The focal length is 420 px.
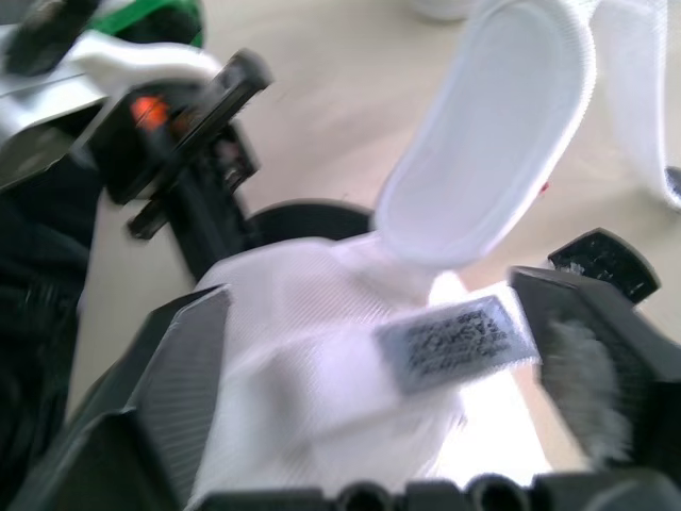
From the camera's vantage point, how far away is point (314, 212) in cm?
22.6

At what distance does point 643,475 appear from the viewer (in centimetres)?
5.0

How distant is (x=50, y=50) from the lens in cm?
12.0

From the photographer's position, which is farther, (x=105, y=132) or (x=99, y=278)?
(x=99, y=278)

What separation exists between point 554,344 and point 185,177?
0.440ft

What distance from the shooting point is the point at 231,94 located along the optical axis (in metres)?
0.14

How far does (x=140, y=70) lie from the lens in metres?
0.14

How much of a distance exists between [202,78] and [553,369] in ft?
0.49

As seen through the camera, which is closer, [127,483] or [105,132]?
[127,483]

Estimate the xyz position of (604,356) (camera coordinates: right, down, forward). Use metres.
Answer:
(0.043, 0.015, 0.066)

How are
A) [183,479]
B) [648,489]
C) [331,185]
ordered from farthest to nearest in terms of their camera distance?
[331,185] > [183,479] > [648,489]

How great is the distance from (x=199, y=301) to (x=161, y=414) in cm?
2.6

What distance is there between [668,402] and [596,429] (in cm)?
1.5

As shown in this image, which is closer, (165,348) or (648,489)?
(648,489)

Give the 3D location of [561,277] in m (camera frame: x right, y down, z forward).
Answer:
(0.045, 0.003, 0.084)

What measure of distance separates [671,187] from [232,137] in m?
0.19

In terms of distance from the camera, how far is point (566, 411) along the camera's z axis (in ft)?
0.26

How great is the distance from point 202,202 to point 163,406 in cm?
10.5

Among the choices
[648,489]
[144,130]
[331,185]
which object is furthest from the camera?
[331,185]

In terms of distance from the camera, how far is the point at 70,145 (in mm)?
149

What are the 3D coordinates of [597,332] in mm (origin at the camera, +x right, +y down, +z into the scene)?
(43, 12, 68)

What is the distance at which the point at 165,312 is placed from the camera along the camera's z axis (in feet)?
0.26

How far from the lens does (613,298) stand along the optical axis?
0.237 feet
